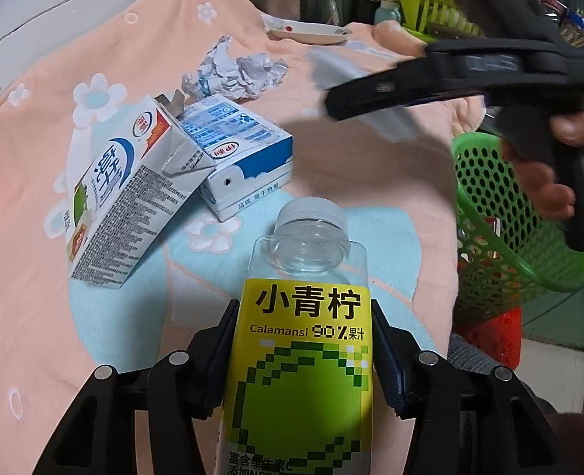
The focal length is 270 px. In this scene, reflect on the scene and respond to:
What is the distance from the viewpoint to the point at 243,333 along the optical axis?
87mm

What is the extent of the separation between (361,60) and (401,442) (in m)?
0.490

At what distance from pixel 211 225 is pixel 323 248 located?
0.097m

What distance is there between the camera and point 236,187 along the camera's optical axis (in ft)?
0.542

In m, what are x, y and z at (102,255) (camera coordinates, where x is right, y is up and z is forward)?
(-0.107, -0.010, 0.124)

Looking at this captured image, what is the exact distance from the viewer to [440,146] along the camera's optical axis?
9.11 inches

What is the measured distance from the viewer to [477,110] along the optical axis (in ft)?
1.007

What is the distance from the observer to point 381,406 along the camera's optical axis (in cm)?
11.0

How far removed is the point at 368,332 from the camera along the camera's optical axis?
8.8cm

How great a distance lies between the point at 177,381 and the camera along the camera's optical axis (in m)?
0.064

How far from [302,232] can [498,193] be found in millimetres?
452

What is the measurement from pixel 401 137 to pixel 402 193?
0.268 feet

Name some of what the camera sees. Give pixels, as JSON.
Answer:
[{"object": "peach towel", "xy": [18, 261]}]

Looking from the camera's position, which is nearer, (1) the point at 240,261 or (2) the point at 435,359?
(2) the point at 435,359

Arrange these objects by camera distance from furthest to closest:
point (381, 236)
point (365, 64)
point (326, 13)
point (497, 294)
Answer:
point (326, 13)
point (365, 64)
point (497, 294)
point (381, 236)

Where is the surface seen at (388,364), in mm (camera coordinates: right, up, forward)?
(31, -41, 76)

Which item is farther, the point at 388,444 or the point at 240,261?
the point at 240,261

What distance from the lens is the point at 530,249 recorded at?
0.333 metres
